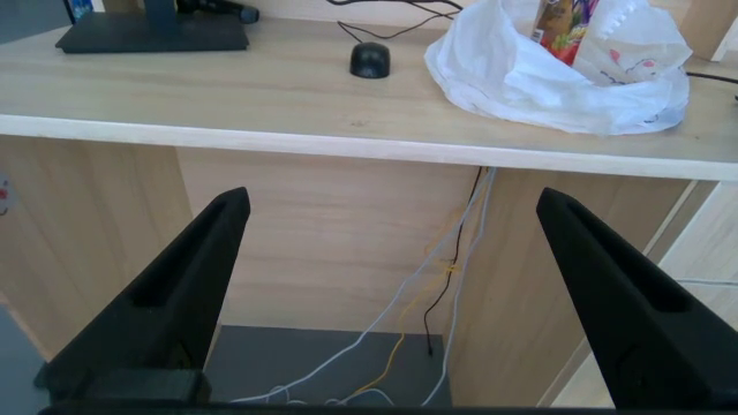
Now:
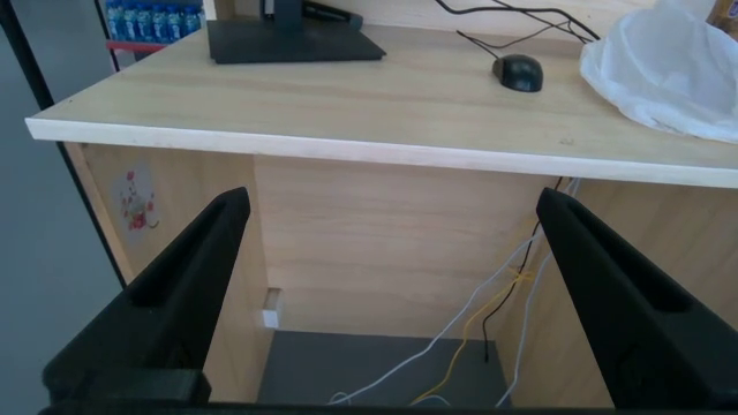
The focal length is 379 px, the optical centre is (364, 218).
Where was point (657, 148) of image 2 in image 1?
[453, 129]
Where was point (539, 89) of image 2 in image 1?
[385, 75]
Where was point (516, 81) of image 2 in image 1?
[362, 68]
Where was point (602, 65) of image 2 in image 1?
[440, 52]
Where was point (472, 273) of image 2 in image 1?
[406, 267]
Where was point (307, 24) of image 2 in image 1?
[187, 17]
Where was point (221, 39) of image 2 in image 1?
[88, 31]
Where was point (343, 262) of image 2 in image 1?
[276, 254]
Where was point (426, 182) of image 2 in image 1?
[345, 175]
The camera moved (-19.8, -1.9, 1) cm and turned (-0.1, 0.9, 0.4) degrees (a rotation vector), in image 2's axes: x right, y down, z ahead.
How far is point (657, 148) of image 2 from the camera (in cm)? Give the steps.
Match in image 1: (453, 129)
Lens distortion: small
With the camera's turn undone = (453, 129) rotated by (0.1, -0.9, -0.4) degrees = (446, 128)
Disparity in x = 446 - 657 = -211 px
Pixels from centre = 446 - 364 = 82 px
Depth = (focal length × move right - pixels from centre × move ahead) / disparity = (379 × (-19.8) - 82 × 1) / (-211) = (-7504.2 - 82) / (-211) = -7586.2 / (-211) = 36.0 cm
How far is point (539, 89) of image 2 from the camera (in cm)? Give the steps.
Match in image 1: (385, 75)
Lens distortion: small
With the camera's turn undone = (385, 75) rotated by (0.1, -0.9, -0.4) degrees = (378, 74)
Disparity in x = 378 - 539 = -161 px
Pixels from centre = 378 - 364 = 14 px
Depth = (focal length × move right - pixels from centre × move ahead) / disparity = (379 × (-19.8) - 14 × 1) / (-161) = (-7504.2 - 14) / (-161) = -7518.2 / (-161) = 46.7 cm
